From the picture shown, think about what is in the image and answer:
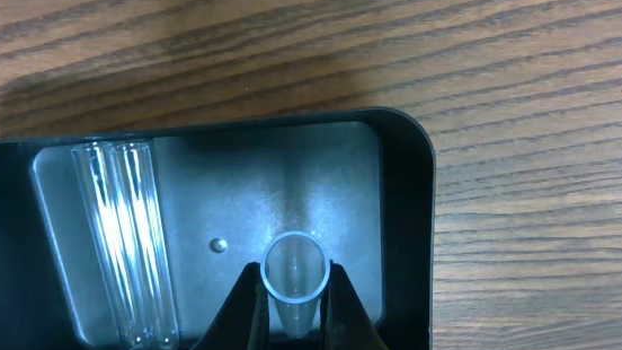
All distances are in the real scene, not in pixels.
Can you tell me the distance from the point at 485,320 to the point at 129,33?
0.227 metres

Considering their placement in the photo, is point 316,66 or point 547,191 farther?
point 547,191

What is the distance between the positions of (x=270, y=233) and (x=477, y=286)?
11.2 cm

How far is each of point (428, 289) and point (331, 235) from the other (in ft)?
0.173

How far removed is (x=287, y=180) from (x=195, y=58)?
2.69 inches

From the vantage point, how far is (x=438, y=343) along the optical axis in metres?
0.205

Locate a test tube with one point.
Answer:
[295, 264]

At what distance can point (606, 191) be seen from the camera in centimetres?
18.8

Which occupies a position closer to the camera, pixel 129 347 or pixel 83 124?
pixel 83 124

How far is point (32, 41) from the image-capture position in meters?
0.155

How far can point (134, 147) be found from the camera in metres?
0.163

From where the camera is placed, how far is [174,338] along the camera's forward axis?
189 mm

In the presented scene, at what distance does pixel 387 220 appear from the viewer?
0.178 metres

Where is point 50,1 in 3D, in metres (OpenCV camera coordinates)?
(-0.112, -0.074, 0.152)

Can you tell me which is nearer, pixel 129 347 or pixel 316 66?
pixel 316 66

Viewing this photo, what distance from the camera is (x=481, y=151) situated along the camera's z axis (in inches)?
7.04

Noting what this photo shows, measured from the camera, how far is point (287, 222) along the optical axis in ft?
0.587

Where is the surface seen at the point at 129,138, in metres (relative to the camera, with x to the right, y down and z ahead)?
(-0.079, -0.016, 0.156)
